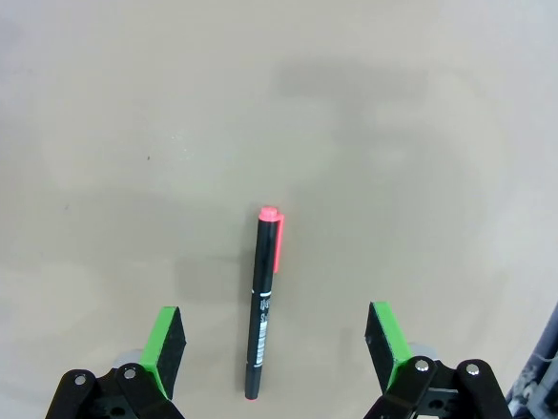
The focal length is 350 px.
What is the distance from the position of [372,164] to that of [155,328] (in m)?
0.136

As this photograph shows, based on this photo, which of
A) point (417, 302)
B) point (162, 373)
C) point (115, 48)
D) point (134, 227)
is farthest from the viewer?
point (417, 302)

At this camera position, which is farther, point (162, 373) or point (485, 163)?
point (485, 163)

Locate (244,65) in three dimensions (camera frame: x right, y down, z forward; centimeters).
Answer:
(-1.7, -7.4, 16.8)

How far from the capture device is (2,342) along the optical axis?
202mm

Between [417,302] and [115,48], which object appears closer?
[115,48]

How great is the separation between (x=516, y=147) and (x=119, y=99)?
0.242 metres

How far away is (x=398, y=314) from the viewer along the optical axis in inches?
8.28

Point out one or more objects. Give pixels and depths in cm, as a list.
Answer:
- red cap [269, 213]: 18.1 cm

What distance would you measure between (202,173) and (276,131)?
4.5 centimetres

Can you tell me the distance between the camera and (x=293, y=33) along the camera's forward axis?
165 mm

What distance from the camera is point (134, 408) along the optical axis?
8.1 cm

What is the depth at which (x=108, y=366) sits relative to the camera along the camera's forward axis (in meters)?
0.210

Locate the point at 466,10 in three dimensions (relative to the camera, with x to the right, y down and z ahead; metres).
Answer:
(0.114, -0.120, 0.164)

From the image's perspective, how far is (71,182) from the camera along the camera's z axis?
0.580ft

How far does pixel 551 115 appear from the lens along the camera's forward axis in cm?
18.2

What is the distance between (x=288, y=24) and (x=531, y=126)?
170 mm

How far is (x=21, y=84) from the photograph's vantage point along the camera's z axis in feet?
0.522
